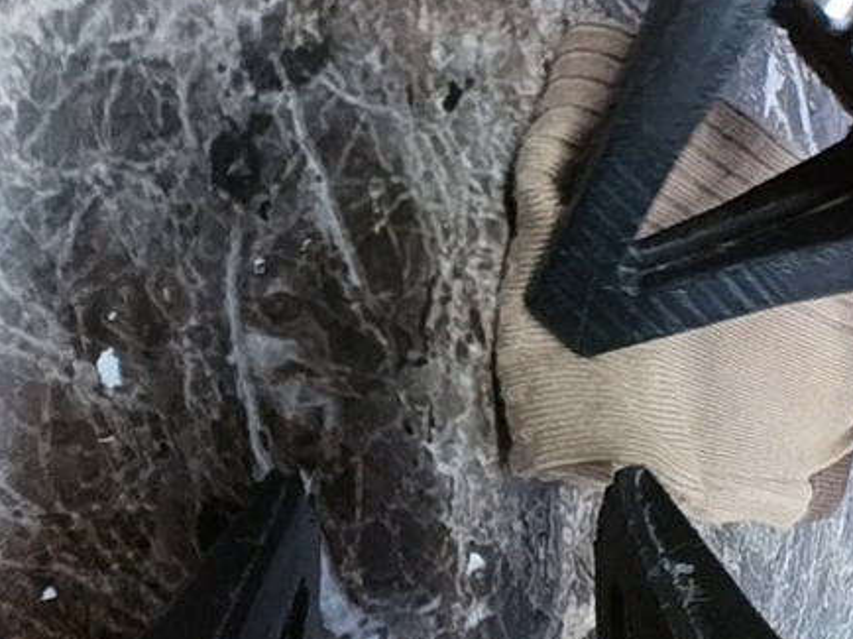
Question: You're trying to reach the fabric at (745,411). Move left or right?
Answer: Right.

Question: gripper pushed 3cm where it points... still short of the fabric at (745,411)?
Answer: Yes.

